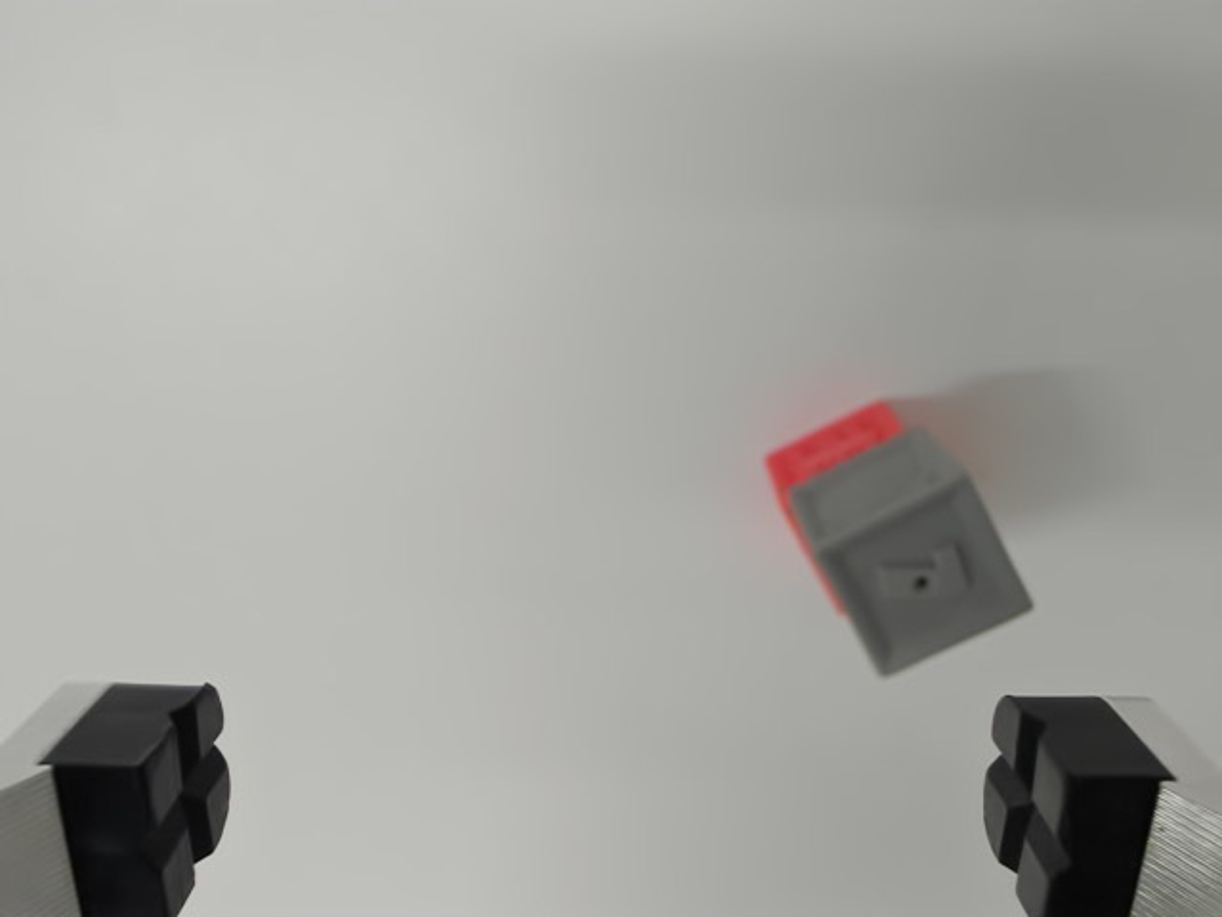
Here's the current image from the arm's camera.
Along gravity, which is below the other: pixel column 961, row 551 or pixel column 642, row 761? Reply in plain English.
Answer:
It's pixel column 642, row 761.
